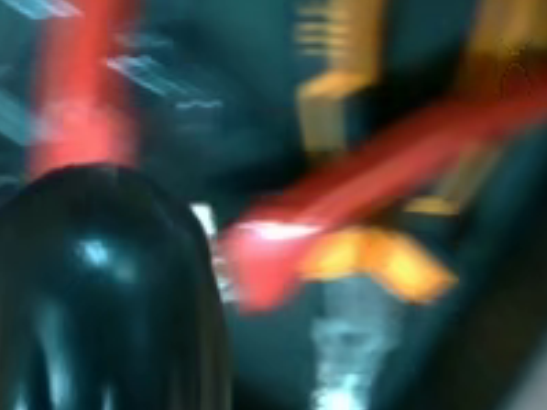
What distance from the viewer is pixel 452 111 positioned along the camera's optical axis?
0.209 meters

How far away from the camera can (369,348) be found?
9.45 inches

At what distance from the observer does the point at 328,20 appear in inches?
8.47

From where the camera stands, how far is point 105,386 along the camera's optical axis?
68mm

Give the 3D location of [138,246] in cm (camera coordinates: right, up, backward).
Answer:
(-1.1, -0.3, -7.1)

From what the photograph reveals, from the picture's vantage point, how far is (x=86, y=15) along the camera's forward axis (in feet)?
0.639

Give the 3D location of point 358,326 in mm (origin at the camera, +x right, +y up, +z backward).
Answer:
(21, -31, -237)

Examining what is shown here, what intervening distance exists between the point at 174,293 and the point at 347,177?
13.9 cm

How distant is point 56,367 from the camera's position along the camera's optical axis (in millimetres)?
67

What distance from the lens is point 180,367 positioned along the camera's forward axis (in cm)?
7.3

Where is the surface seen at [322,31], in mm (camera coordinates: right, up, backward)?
(10, 40, -216)

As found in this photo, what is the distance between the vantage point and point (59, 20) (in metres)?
0.196

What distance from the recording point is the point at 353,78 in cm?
21.7

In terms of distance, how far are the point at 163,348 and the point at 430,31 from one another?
0.546 feet
